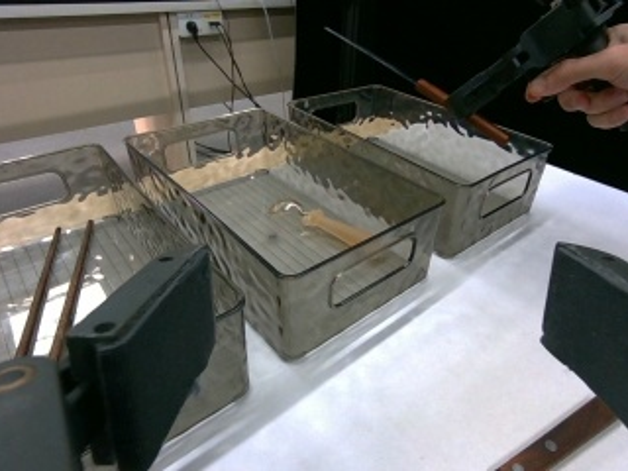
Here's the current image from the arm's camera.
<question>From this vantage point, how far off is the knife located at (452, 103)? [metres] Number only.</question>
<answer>0.367</answer>
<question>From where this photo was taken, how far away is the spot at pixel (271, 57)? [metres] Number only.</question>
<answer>1.660</answer>
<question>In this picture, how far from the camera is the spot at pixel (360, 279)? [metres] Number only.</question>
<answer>0.354</answer>
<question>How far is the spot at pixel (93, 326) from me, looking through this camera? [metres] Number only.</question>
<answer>0.066</answer>
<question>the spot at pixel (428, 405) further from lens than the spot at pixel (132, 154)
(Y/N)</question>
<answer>N</answer>
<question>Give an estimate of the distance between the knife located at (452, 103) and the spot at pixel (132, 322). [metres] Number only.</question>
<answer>0.359</answer>
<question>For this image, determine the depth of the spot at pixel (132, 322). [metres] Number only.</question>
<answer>0.068</answer>
